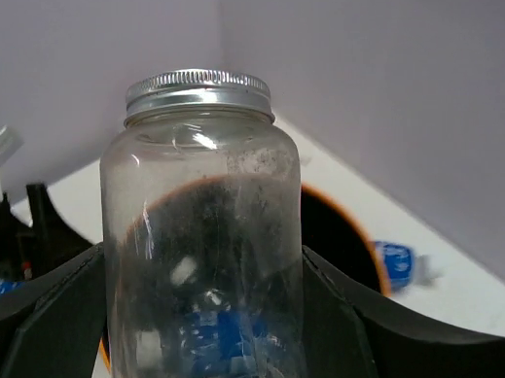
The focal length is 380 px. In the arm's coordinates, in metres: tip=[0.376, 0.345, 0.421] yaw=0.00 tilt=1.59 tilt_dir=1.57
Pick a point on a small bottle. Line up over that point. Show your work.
Small bottle: pixel (201, 172)
Spot straight below the gripper: (204, 252)
Offset right in the image ~ 0.005 m
Offset up in the image ~ 0.001 m
Image right, in the arm's axes = (cos(yaw), sin(yaw)) = (cos(0.00), sin(0.00)) = (1.000, 0.000)
Image up, in the arm's axes = (-sin(yaw), cos(yaw)) = (0.000, 1.000)
Move = offset right * image right + offset up * image up = 0.005 * (1.000, 0.000) + 0.001 * (0.000, 1.000) = (0.005, 0.001) m
New position = tip + move = (0.376, 0.345) + (0.005, 0.001) = (0.381, 0.346) m
Length of the move = sqrt(0.005**2 + 0.001**2) = 0.005 m
Already lined up (within 0.02 m)? 0.005 < 0.02, so yes
